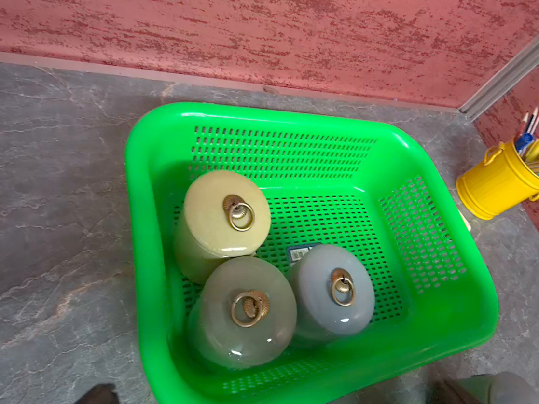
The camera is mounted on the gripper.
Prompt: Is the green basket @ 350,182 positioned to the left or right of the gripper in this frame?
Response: right

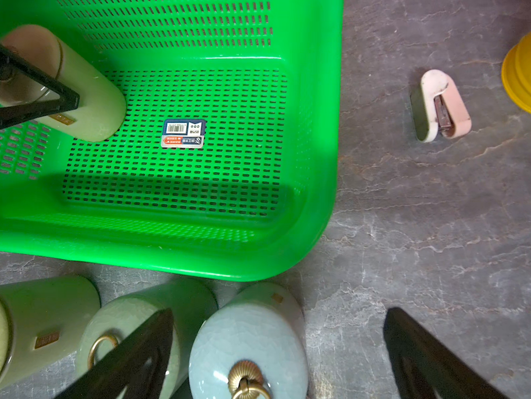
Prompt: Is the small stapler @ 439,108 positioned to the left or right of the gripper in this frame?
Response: right

